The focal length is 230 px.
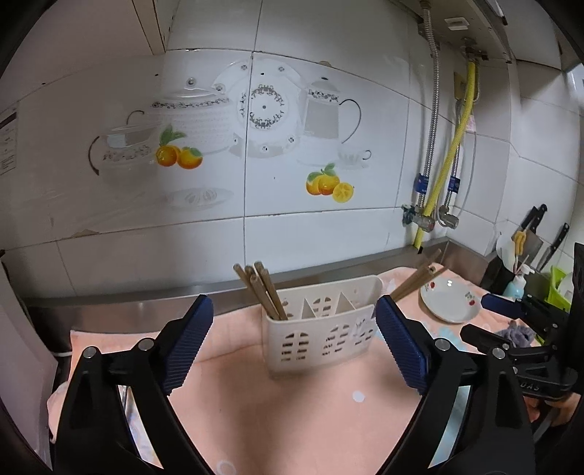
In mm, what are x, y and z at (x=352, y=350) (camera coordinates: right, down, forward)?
(98, 191, 334)

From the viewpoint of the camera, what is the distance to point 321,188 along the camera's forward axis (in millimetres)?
367

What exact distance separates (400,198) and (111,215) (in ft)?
1.80

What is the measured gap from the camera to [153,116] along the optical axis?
0.22 metres

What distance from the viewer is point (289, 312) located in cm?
32.3

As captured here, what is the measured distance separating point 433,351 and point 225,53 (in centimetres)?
35.8

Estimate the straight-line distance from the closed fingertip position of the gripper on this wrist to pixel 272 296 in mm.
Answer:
93

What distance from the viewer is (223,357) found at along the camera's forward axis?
0.33m

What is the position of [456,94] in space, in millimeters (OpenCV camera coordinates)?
(460, -402, 413)

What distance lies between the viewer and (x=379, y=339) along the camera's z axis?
15.58 inches

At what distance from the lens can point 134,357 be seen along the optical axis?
0.06 metres

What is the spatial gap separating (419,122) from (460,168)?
10.55 inches

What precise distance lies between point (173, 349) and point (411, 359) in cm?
9.5

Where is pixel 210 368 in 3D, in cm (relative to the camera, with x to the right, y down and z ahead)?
(-13.6, 21.6, 30.3)

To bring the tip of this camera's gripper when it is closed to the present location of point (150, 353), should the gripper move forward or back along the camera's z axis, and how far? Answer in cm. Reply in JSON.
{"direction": "back", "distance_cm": 6.5}

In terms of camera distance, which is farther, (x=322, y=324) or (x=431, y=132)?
(x=431, y=132)

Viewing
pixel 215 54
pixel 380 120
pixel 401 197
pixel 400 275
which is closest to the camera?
pixel 215 54

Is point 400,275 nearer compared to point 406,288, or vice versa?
point 406,288

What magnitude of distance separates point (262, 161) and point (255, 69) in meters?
0.14

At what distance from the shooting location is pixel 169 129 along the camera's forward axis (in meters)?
0.23

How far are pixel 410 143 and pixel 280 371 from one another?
1.659 ft

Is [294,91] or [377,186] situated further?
[377,186]

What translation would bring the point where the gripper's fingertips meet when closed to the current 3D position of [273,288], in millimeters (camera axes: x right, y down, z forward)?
(-19, 14, 77)

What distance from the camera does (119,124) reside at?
0.20 m

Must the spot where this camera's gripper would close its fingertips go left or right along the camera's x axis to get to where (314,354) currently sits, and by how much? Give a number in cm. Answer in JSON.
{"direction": "right", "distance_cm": 3.0}

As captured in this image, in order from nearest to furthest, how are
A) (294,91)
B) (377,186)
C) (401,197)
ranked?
1. (294,91)
2. (377,186)
3. (401,197)

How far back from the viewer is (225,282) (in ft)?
1.16
